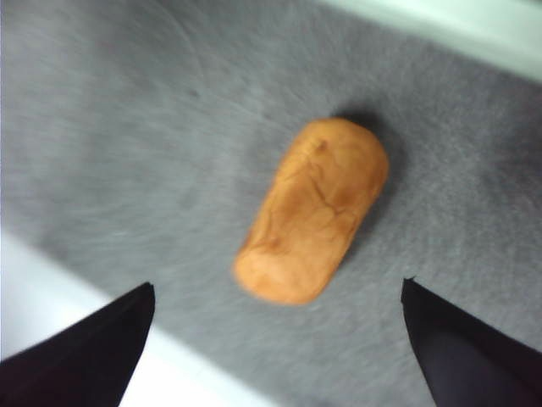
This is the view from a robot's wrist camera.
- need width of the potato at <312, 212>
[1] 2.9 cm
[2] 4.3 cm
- [2] 4.3 cm
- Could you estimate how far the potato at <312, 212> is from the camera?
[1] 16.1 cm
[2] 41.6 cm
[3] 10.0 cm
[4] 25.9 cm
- [1] 16.1 cm
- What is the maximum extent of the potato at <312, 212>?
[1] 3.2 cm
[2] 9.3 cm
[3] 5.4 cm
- [2] 9.3 cm
